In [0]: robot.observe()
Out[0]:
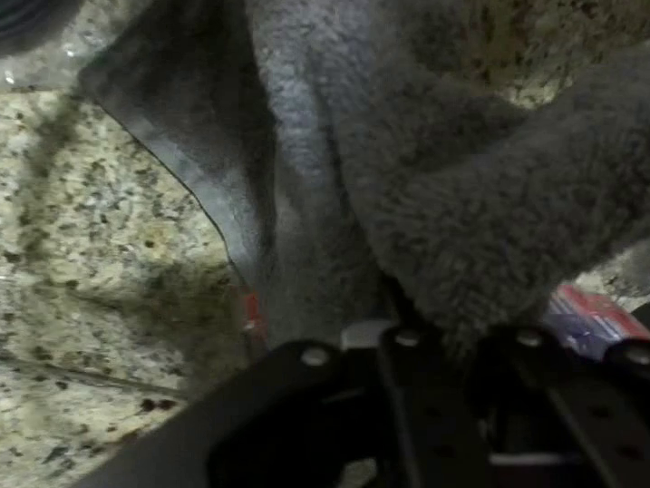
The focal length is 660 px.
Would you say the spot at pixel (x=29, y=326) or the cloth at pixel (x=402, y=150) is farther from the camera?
The spot at pixel (x=29, y=326) is the farther one.
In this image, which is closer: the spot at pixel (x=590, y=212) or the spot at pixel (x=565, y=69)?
The spot at pixel (x=590, y=212), it seems.
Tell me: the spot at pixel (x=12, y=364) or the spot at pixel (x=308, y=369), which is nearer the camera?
The spot at pixel (x=308, y=369) is closer to the camera.
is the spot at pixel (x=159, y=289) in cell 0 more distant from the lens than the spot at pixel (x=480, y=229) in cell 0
Yes
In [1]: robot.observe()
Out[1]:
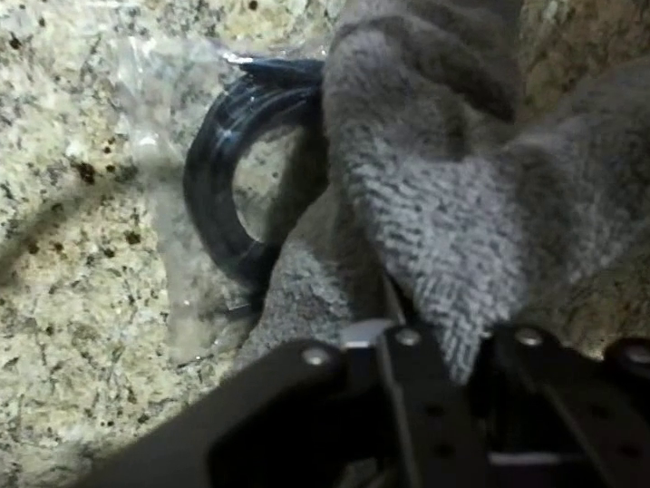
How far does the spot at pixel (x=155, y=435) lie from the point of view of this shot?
9.8cm from the camera.
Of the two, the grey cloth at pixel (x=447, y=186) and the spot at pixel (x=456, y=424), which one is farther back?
The grey cloth at pixel (x=447, y=186).
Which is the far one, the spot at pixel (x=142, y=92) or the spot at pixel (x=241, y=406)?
The farther one is the spot at pixel (x=142, y=92).
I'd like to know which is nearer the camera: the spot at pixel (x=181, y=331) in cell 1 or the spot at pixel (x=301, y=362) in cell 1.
The spot at pixel (x=301, y=362) in cell 1, by the look of it.
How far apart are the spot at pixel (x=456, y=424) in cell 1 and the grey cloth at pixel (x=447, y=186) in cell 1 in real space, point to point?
About 6.4cm, straight-line.
